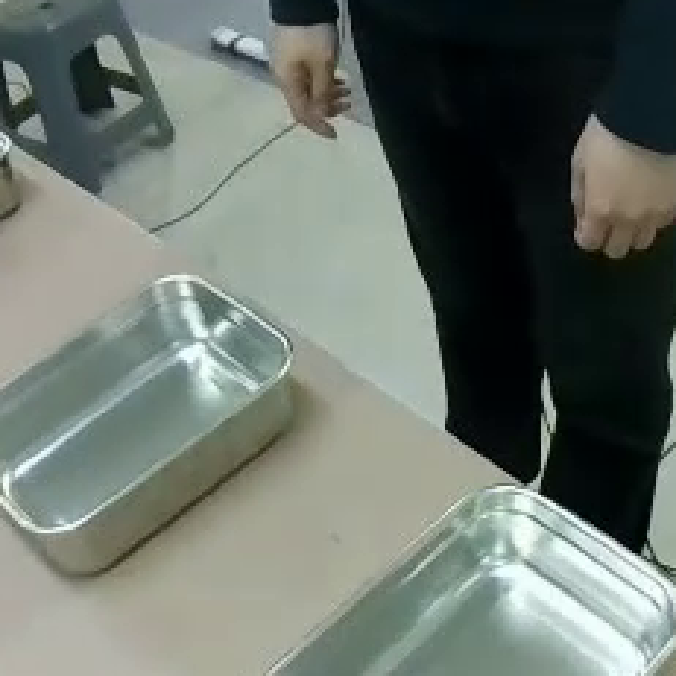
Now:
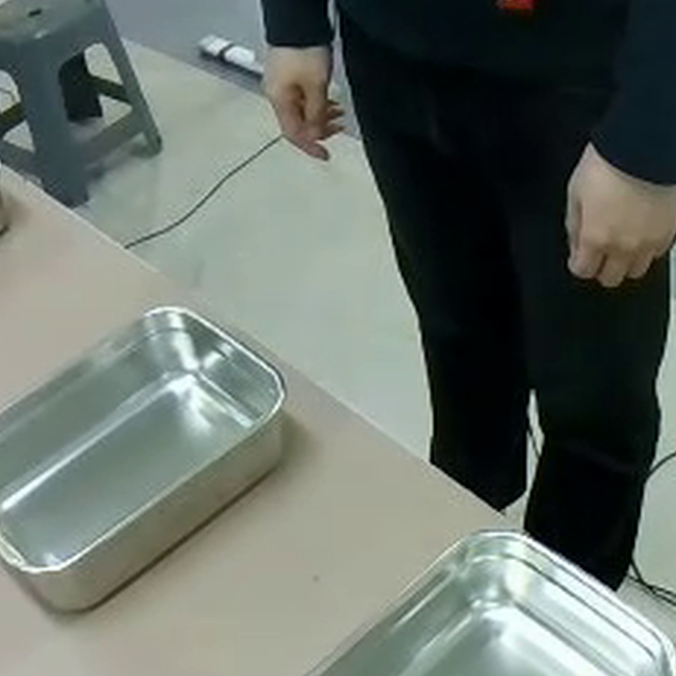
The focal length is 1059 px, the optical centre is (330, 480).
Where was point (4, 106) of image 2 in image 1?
[16, 99]
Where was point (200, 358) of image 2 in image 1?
[210, 326]
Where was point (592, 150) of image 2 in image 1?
[595, 121]
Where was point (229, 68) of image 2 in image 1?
[240, 59]
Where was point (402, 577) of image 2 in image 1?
[410, 537]
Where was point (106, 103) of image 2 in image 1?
[118, 95]
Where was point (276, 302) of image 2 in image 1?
[289, 289]
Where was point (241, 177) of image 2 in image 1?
[253, 166]
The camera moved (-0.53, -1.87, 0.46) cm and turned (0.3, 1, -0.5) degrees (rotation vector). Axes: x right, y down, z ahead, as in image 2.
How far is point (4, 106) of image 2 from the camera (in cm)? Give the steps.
Same point in image 1: (16, 99)
Lens distortion: too large to triangulate
Depth by eye ≈ 261.6 cm
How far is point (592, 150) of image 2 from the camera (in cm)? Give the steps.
Same point in image 1: (595, 121)
Lens distortion: too large to triangulate
Depth by eye ≈ 78.9 cm
